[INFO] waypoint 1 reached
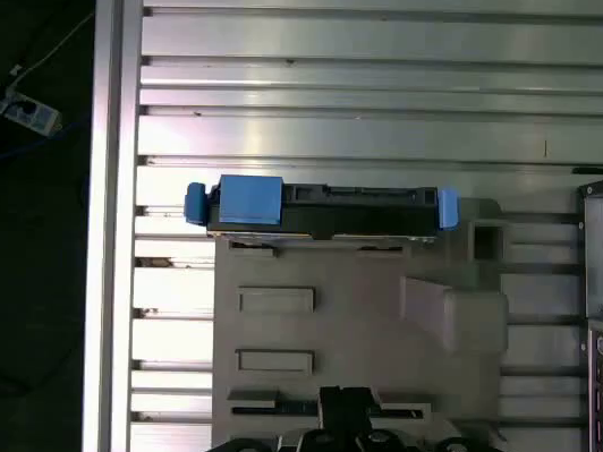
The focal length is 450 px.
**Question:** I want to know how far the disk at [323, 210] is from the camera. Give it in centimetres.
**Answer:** 19.4 cm.

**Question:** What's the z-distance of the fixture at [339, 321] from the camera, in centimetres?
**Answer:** 33.5 cm.

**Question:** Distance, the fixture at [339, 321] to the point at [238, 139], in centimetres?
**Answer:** 16.0 cm.

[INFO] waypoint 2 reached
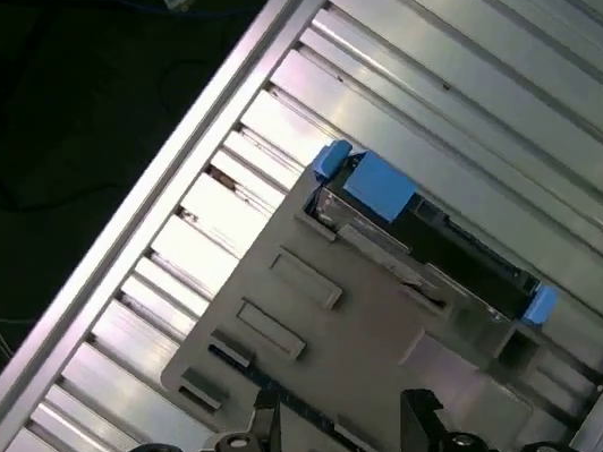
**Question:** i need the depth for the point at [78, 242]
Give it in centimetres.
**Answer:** 119.4 cm.

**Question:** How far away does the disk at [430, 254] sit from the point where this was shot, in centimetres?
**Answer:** 19.1 cm.

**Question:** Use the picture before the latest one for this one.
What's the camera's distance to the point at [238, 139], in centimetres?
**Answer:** 35.6 cm.

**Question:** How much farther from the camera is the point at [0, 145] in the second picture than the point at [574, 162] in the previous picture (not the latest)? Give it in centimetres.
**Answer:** 85.7 cm.

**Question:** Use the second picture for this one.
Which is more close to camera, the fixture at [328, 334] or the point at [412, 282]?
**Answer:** The point at [412, 282].

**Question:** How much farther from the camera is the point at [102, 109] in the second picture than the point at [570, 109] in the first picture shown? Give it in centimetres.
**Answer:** 85.5 cm.

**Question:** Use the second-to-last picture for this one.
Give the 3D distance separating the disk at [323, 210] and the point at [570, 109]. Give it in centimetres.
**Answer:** 26.9 cm.

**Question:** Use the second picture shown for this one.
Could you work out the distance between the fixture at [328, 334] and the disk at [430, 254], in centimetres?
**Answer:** 16.2 cm.

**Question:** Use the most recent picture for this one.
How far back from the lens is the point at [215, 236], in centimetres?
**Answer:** 35.1 cm.

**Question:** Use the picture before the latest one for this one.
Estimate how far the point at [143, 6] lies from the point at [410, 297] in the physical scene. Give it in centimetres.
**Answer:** 30.7 cm.

